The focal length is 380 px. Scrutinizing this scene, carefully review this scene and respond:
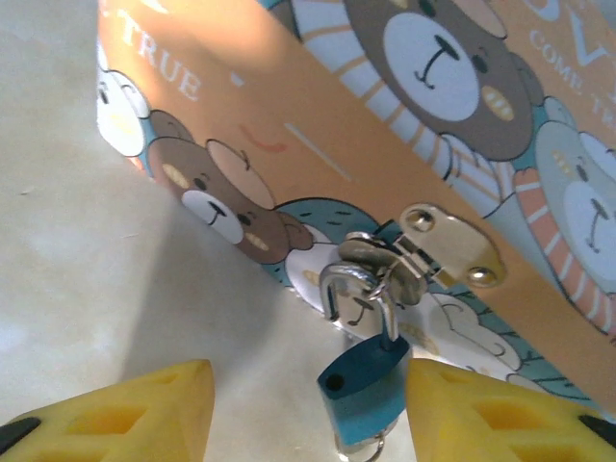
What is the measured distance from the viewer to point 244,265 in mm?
116

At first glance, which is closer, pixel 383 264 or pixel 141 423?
pixel 141 423

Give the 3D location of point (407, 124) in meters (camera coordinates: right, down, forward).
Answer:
(0.015, -0.017, 0.058)

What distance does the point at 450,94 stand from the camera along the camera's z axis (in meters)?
0.067

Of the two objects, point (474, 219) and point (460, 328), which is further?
point (460, 328)

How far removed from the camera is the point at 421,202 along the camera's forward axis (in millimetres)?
65

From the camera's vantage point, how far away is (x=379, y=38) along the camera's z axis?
6.2 cm

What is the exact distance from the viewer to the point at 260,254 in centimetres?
11.2

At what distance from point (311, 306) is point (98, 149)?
7.8 centimetres

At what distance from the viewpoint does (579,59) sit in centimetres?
10.6

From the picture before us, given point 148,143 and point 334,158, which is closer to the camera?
point 334,158

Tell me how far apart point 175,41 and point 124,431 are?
0.073 meters

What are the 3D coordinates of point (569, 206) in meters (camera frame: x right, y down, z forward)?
(0.051, -0.006, 0.074)

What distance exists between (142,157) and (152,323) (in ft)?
0.150

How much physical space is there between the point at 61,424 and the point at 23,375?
30 mm

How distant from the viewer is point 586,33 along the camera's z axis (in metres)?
0.117

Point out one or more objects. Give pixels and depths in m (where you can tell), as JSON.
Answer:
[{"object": "metal hasp", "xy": [452, 245], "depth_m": 0.067}, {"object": "padlock", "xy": [366, 380], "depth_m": 0.091}, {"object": "small silvery ring", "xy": [358, 449]}]

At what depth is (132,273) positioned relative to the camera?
0.329 feet
